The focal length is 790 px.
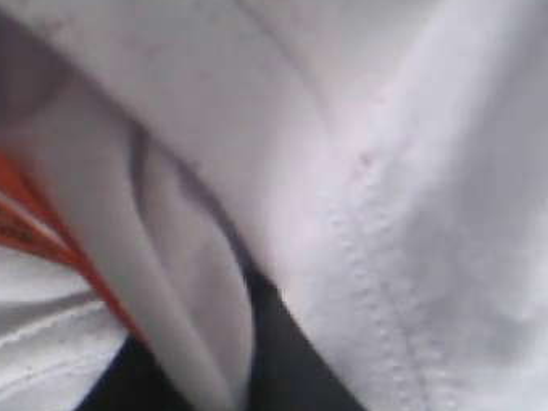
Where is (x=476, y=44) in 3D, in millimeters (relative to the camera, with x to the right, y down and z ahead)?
(30, -24, 119)

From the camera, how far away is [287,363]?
93mm

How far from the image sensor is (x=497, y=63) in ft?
0.396

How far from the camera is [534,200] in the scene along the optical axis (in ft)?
0.422

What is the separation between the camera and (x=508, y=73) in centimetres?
12.1

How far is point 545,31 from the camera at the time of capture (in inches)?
4.67

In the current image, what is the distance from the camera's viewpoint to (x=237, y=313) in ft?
0.344

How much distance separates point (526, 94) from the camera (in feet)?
0.402

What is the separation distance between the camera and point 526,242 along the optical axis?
0.132 metres

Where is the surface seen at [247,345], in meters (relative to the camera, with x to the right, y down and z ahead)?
(-0.003, 0.017, 0.097)

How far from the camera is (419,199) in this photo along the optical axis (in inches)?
5.06

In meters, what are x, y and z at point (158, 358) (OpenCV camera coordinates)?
(-0.013, 0.017, 0.092)
